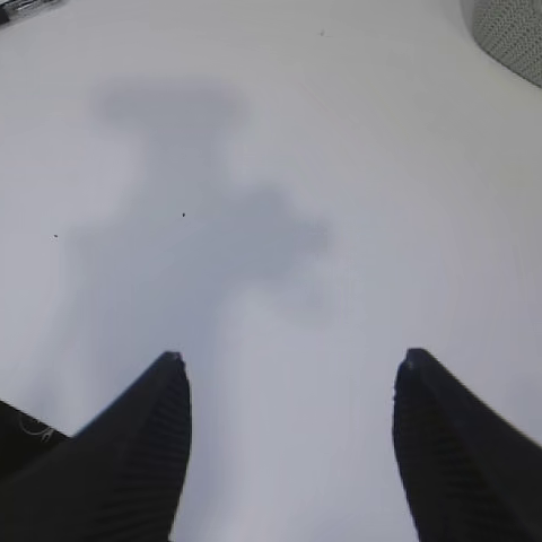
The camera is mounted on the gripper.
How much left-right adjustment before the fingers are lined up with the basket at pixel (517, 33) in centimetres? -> 17.3 centimetres right.
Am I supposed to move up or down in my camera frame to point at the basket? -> Up.
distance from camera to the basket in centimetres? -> About 40.8 centimetres.
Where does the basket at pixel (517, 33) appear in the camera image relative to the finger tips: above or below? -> Above.
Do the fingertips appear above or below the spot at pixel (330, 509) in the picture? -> Above.
